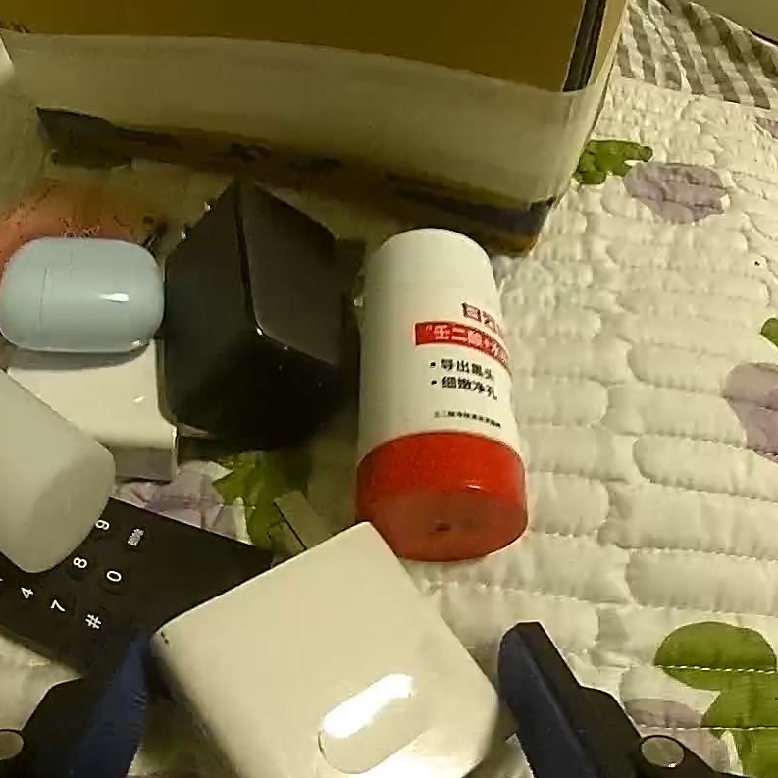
[request] The pale blue case at pixel (79, 296) is the target. Which way does the white rectangular block at pixel (325, 723) have to move in the image to reach it, right or left?
[reply] left
[request] In the picture, is the black box at pixel (251, 331) further left or further right than the red-capped white bottle?
[reply] left
[request] On the screen, to get to the pale blue case at pixel (79, 296), which vertical direction does the white rectangular block at pixel (325, 723) need to take?
[reply] up
[request] Is the black remote found to the left or right of the white rectangular block at pixel (325, 723) in this wrist-cam image?
[reply] left
